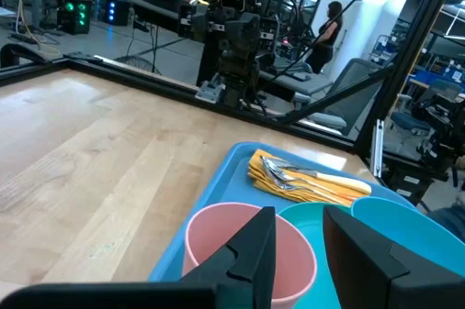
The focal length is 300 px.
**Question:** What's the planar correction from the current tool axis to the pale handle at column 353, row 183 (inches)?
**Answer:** 5.3 to the right, then 6.1 down

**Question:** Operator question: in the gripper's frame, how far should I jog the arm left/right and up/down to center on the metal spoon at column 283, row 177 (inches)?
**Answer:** 0.5 to the right, then 5.1 down

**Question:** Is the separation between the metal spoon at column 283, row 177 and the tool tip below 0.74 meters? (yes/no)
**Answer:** Yes.

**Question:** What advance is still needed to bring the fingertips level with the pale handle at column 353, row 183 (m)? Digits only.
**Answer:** 0.380

